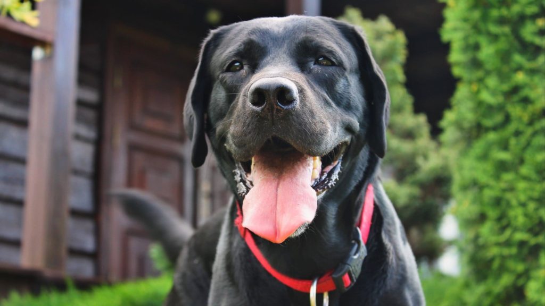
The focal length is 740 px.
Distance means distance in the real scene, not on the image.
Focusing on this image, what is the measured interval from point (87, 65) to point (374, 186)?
532 centimetres

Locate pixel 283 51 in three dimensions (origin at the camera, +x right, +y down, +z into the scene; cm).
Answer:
(4, -35, 258)

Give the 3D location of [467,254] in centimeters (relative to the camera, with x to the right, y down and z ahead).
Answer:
(120, 63, 457)

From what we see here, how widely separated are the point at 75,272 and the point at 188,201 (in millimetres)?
1506

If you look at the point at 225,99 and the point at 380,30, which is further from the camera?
the point at 380,30

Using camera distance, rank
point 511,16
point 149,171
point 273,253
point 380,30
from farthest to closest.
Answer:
1. point 149,171
2. point 380,30
3. point 511,16
4. point 273,253

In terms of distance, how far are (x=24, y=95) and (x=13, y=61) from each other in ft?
1.11

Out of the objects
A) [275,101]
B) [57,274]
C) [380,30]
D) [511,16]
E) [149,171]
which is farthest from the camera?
[149,171]

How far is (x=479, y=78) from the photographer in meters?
4.64

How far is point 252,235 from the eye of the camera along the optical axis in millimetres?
2686

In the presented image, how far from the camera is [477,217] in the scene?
4.59m

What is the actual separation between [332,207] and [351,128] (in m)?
0.30

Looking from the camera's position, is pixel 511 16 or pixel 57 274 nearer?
pixel 511 16

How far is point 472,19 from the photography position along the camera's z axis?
185 inches

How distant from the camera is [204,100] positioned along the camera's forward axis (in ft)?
9.33

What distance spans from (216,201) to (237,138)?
623cm

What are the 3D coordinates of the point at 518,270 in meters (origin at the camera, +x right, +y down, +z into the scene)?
(1.40, 0.67, 4.22)

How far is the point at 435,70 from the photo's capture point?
884cm

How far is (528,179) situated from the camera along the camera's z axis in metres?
4.25

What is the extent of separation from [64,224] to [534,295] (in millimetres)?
3285

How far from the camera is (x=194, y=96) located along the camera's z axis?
9.20 feet

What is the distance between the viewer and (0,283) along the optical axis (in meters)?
5.30

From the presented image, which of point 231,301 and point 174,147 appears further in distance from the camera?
point 174,147
